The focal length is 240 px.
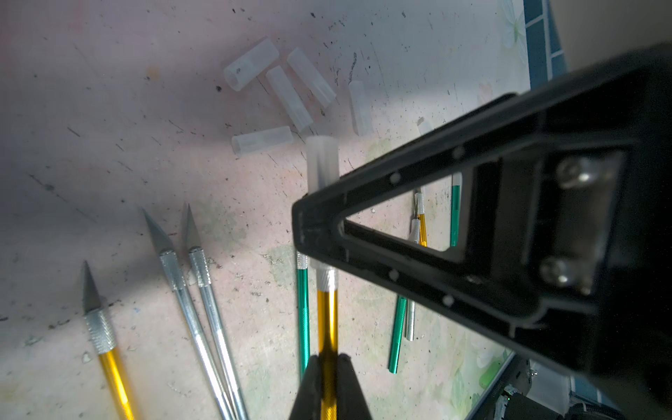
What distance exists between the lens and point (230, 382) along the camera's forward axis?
0.151 meters

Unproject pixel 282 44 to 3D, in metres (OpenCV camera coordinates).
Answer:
(-0.032, -0.115, 0.161)

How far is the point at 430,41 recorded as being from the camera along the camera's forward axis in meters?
0.245

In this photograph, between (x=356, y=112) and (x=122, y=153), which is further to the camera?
(x=356, y=112)

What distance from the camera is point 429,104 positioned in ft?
0.815

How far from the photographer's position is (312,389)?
0.243 feet

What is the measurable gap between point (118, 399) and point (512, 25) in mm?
563

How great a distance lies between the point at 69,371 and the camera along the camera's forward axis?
0.112 meters

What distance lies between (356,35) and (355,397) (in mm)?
230

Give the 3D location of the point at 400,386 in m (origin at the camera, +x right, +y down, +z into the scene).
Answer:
(0.073, 0.156, 0.241)

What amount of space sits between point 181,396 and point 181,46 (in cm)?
18.7

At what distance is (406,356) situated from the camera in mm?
244

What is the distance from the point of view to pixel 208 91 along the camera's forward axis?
138 millimetres

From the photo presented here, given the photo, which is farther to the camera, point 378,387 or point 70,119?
point 378,387

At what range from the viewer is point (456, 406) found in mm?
302

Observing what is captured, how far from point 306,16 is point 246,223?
146 mm

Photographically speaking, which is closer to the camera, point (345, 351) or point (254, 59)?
point (254, 59)

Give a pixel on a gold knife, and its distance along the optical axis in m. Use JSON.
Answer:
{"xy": [327, 319], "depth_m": 0.086}
